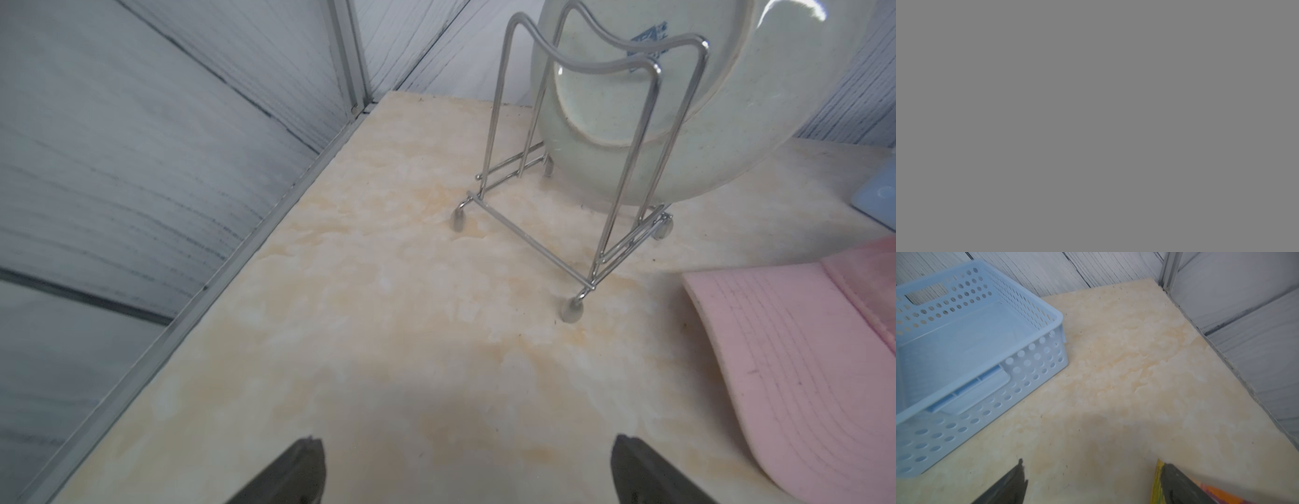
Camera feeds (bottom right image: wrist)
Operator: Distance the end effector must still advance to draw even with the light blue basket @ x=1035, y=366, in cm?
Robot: Around 10.9 cm forward.
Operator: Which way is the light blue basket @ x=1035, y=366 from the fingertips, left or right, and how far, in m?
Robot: Best guess: 0.077 m to the left.
